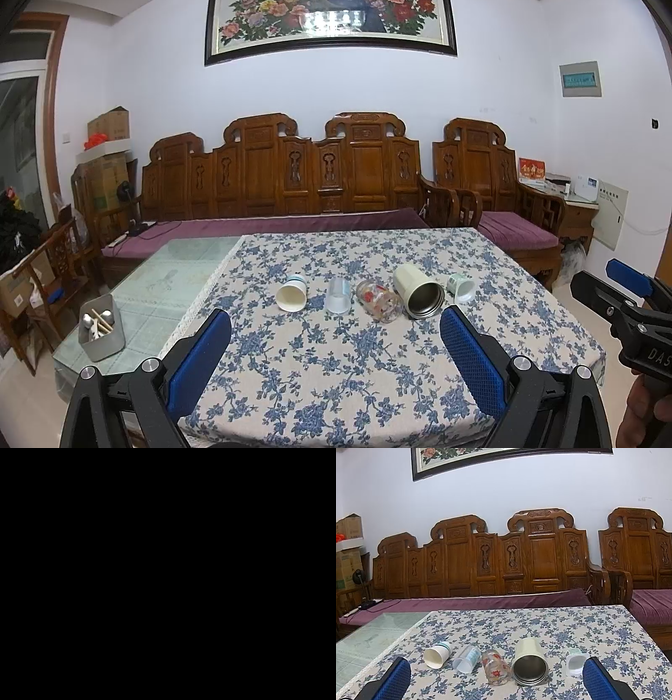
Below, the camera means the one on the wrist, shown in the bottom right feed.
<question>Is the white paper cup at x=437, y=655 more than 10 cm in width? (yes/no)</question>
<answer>No.</answer>
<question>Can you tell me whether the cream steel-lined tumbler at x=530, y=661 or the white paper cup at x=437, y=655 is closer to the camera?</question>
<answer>The cream steel-lined tumbler is nearer the lens.</answer>
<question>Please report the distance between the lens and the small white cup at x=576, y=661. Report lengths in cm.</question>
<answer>Around 49.9 cm.</answer>
